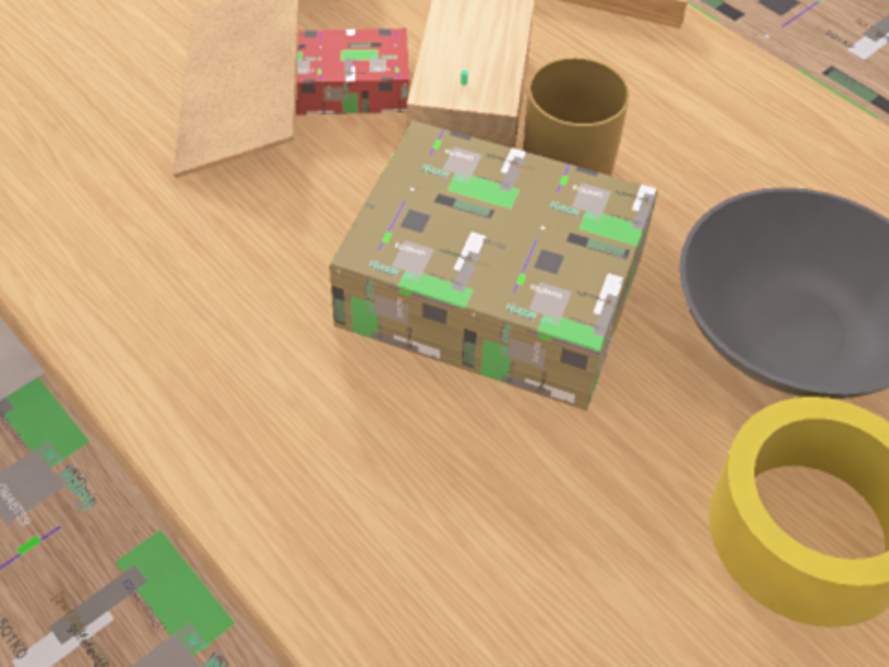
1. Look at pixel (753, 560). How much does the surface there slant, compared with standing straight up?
0 deg
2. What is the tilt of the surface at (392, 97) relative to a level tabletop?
90 deg
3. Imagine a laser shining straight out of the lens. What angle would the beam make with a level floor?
54 deg
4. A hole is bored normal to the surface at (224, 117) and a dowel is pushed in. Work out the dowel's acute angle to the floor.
68 deg
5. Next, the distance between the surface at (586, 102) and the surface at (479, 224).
0.149 meters
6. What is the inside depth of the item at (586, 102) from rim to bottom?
0.066 meters
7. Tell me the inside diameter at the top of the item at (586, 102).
0.059 meters
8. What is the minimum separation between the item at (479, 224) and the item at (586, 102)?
0.021 meters
